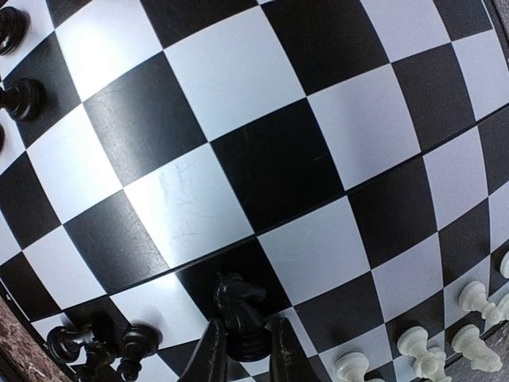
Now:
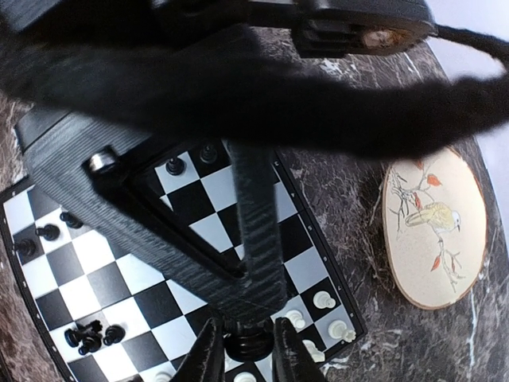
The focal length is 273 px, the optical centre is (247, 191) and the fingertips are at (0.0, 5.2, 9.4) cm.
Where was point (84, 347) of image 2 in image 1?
[85, 365]
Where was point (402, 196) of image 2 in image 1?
out of view
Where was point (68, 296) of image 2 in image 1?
[42, 268]
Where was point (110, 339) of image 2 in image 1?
[133, 356]
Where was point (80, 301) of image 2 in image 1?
[66, 277]
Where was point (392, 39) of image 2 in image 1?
out of view
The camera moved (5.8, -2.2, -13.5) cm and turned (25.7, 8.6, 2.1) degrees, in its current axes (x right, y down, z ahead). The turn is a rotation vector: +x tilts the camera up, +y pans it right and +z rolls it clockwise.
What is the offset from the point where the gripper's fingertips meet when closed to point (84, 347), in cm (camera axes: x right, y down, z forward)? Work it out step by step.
In image 1: (85, 365)
Lens distortion: large, but it has little effect on this depth
Corrected for the turn = (85, 365) rotated by (-25.7, -8.6, -2.1) degrees = (-106, 715)
Disparity in y = 715 − 347 = 368 px
Pixels from centre = 715 − 191 = 524 px
Depth = (focal length × move down − pixels from centre × move ahead) / disparity = (273 × (-2.2) − 524 × (-13.5)) / 368 = (-600.6 − (-7074)) / 368 = 6473.4 / 368 = 17.6 cm
Right of the camera ≈ -13.7 cm
Down from the camera ≈ 13.1 cm
Offset = (right, down, depth) − fingertips = (-13.7, 13.1, 17.6) − (0.0, 5.2, 9.4) = (-13.7, 7.9, 8.2) cm
Is that point where the fingertips would close? no
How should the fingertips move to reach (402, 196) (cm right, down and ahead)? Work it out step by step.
In image 1: out of view, so can't triangulate
Estimated depth ≈ 26.9 cm
Right of the camera ≈ 17.2 cm
Down from the camera ≈ 0.6 cm
Offset = (right, down, depth) − fingertips = (17.2, 0.6, 26.9) − (0.0, 5.2, 9.4) = (17.2, -4.6, 17.5) cm
Is that point where the fingertips would close? no
